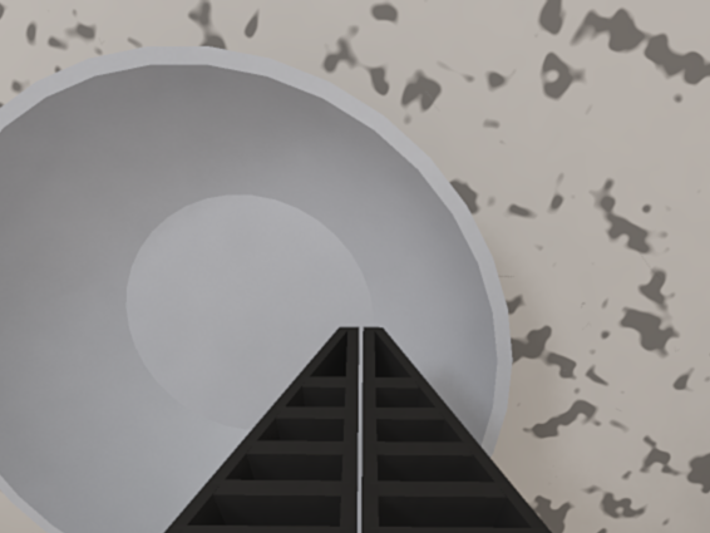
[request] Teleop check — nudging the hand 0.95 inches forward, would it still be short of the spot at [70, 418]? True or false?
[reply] False
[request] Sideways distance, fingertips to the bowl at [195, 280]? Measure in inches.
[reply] 1.8 inches to the left
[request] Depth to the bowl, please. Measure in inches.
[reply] About 5.6 inches
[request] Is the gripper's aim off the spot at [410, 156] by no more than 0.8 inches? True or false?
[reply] False
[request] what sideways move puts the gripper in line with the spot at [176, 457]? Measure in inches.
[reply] 2.1 inches to the left
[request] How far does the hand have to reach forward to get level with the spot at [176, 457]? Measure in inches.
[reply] About 0.3 inches
